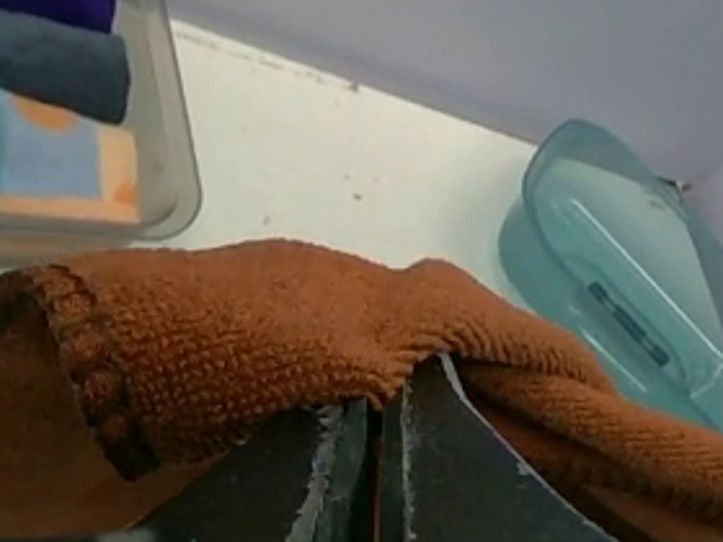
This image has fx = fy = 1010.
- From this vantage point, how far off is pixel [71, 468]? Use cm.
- Its depth is about 14.4cm.
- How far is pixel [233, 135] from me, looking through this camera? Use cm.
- It's roughly 81.3cm from the lens.
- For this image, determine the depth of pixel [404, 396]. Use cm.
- Roughly 11.0cm.
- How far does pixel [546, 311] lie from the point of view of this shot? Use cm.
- Estimated at 85.0cm.
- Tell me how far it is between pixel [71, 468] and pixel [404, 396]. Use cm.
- It comes to 5.7cm.
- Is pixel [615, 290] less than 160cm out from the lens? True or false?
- true
